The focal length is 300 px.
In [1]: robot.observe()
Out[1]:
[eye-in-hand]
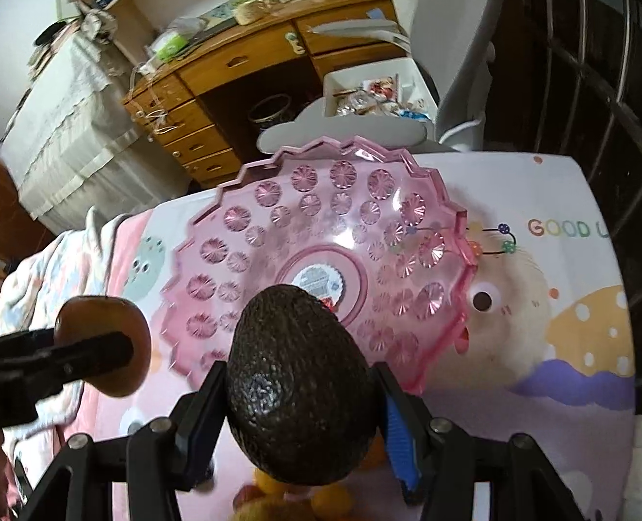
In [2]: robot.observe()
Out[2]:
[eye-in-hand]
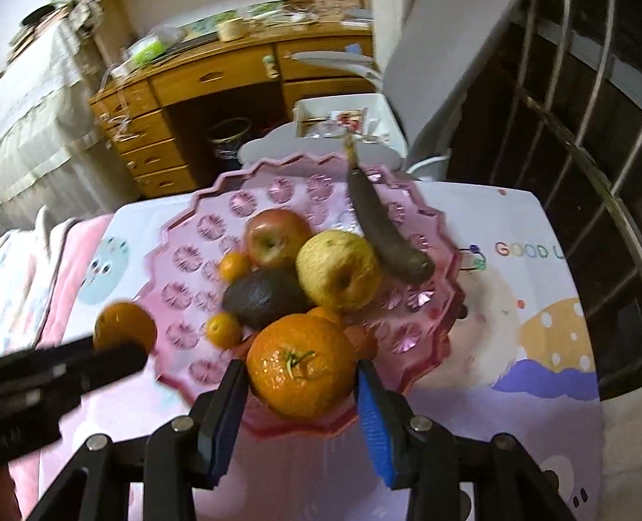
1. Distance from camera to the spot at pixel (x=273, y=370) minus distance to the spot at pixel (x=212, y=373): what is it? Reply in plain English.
-11.0 cm, approximately.
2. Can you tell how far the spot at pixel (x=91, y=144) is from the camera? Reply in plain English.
Somewhere near 100.8 cm.
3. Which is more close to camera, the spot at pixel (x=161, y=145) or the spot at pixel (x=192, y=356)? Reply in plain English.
The spot at pixel (x=192, y=356) sits closer.
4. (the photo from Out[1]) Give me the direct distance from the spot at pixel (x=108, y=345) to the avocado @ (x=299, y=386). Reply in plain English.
Around 10.2 cm, point to point.
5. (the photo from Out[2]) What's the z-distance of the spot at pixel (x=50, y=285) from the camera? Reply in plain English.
About 51.1 cm from the camera.
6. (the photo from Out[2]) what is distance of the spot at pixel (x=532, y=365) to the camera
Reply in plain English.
It's roughly 22.4 cm from the lens.
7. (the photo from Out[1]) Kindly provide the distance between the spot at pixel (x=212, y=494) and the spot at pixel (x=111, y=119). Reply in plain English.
Roughly 150.7 cm.
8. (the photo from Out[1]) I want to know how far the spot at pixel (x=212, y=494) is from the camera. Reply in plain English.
21.6 cm from the camera.
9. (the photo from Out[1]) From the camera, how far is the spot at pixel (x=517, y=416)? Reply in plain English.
Close to 17.8 cm.
